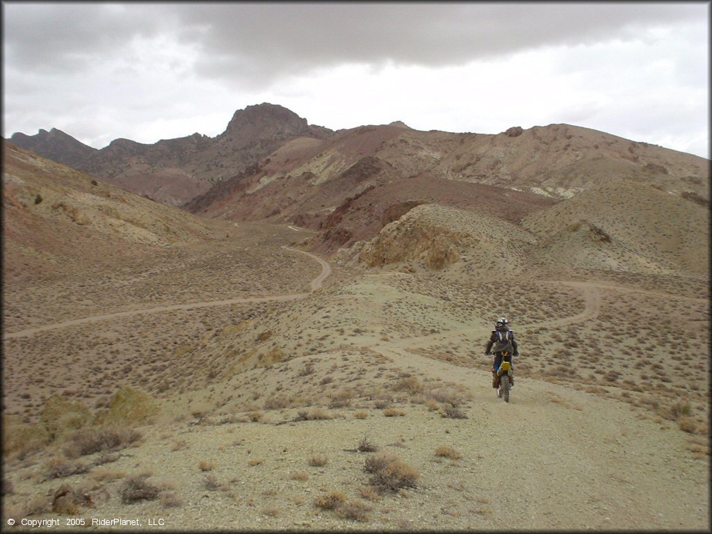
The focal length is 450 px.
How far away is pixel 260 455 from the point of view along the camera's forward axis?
6984 millimetres

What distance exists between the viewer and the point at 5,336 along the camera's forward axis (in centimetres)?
2344

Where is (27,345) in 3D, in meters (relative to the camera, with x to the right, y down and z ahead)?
(-16.40, 3.90, 22.56)

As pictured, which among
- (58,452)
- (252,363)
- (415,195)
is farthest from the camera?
(415,195)

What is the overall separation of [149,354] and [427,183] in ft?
147

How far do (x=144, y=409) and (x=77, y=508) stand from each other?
771 cm

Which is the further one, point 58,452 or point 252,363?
point 252,363

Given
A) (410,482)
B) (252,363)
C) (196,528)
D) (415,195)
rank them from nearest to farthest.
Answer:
(196,528), (410,482), (252,363), (415,195)

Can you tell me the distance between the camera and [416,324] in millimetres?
19219

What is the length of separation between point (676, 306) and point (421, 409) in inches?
628

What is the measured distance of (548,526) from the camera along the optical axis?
4.74 metres

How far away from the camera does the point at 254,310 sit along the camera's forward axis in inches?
1219

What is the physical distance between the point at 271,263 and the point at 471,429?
132 ft

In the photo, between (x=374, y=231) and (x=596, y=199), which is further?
(x=374, y=231)

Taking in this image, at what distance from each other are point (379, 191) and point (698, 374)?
180ft

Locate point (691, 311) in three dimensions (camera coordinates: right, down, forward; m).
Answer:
(13.75, 1.81, 18.53)

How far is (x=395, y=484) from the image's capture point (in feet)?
18.9

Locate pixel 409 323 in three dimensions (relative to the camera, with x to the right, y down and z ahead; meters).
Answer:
(2.25, 2.40, 19.14)

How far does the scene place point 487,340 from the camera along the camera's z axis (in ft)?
58.6

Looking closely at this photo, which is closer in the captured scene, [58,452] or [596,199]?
[58,452]

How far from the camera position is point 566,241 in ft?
117

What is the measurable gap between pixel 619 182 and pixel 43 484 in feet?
157

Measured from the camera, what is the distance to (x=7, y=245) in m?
35.4
